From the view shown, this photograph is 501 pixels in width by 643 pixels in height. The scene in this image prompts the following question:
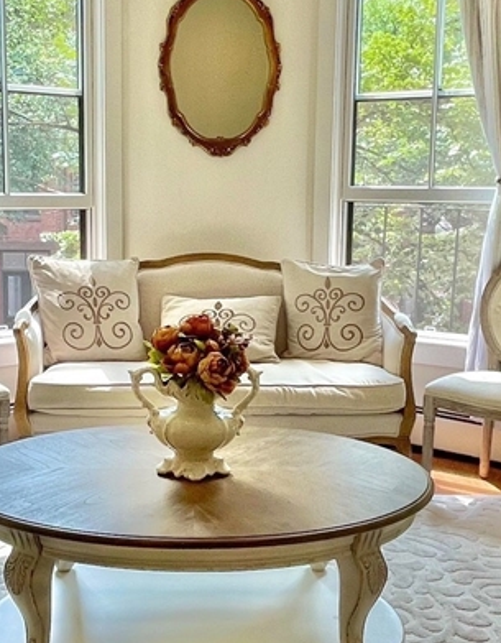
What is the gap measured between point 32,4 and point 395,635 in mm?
3177

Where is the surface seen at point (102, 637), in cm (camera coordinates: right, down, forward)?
(-38, 81, 221)

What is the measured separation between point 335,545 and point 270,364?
1678 mm

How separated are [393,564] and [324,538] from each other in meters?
1.06

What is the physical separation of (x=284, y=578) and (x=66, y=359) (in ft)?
5.14

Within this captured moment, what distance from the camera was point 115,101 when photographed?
4.10m

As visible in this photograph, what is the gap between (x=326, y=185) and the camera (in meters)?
4.25

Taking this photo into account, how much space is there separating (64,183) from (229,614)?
2480mm

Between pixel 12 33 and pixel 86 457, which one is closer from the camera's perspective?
pixel 86 457

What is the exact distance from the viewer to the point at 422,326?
429cm

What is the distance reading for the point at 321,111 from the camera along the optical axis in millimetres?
4207

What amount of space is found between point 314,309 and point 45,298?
1.20m

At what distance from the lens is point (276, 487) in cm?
226

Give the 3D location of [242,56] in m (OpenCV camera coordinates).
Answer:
(-0.04, -1.31, 4.18)

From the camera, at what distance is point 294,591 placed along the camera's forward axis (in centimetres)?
248

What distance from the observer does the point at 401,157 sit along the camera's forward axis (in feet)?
13.8

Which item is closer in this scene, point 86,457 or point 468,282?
point 86,457

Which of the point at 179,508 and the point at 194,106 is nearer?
the point at 179,508

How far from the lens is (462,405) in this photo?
11.2 feet

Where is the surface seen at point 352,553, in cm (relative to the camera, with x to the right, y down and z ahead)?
(24, 55, 206)

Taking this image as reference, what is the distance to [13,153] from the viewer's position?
4.00 metres
